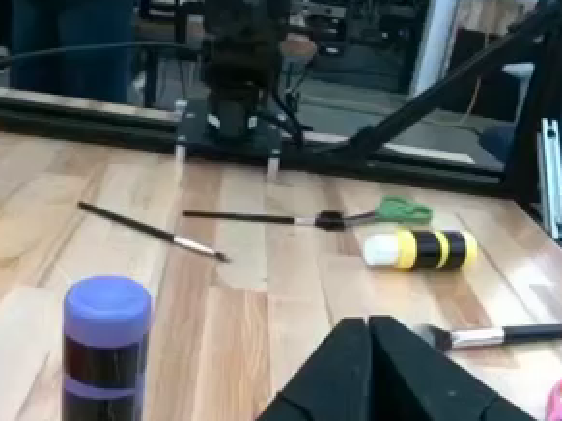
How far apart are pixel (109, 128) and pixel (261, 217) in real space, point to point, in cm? It's about 24.9 cm.
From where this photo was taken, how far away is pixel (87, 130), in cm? The camera is 73.1 cm from pixel (87, 130).
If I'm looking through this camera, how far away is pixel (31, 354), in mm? Roughly 367 mm.
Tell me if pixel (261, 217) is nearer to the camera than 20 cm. no
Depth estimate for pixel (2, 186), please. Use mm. Its depth is about 582 mm.
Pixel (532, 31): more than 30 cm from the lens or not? yes
